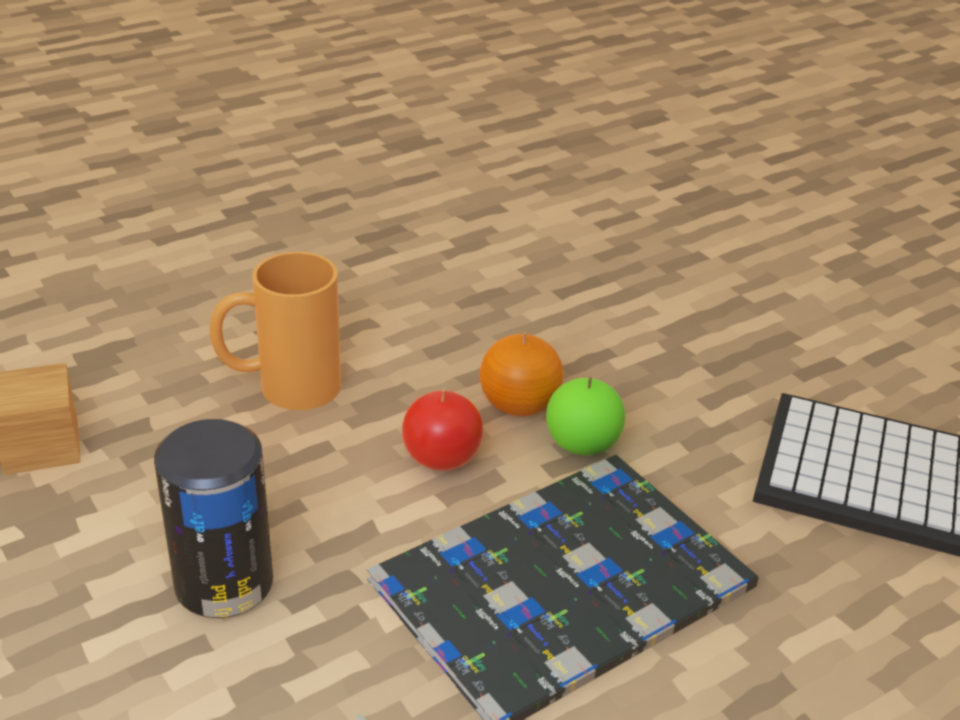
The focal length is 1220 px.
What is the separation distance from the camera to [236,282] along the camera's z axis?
112.8cm

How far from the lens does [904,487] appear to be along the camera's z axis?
0.911m

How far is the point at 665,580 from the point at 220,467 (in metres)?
0.311

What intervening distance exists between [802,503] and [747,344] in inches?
8.62

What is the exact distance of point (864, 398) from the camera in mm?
1024

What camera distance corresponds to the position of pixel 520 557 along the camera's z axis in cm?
84.5

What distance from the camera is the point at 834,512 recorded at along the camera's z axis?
2.924 feet

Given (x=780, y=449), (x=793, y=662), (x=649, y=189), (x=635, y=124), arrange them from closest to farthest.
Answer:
1. (x=793, y=662)
2. (x=780, y=449)
3. (x=649, y=189)
4. (x=635, y=124)

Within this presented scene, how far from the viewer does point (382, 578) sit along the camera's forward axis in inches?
32.43

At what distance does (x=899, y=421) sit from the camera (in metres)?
0.978

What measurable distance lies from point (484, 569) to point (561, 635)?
7.5 cm

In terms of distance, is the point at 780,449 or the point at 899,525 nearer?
the point at 899,525

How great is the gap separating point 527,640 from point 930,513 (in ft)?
1.057

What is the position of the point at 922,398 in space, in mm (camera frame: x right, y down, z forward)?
(373, 32, 1027)

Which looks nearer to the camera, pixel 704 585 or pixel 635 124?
pixel 704 585

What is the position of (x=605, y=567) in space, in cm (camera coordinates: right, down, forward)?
(8.7, 14.3, 84.0)

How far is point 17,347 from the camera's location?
1034mm

